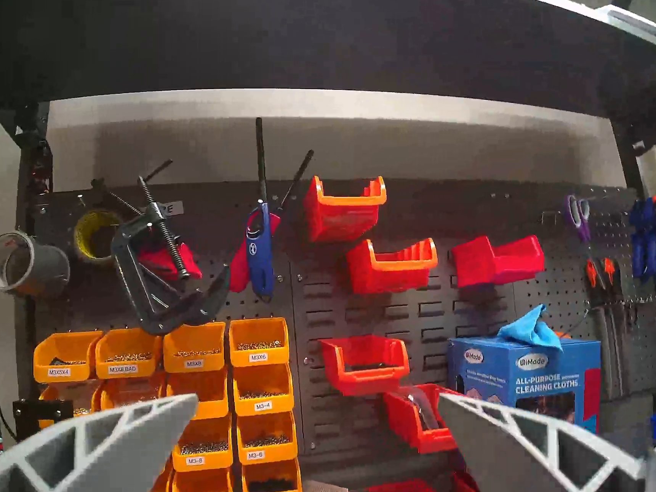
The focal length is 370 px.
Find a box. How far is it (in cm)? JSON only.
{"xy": [556, 383], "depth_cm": 52.0}
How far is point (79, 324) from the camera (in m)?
0.611
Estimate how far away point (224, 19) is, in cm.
49.3
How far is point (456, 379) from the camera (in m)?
0.651
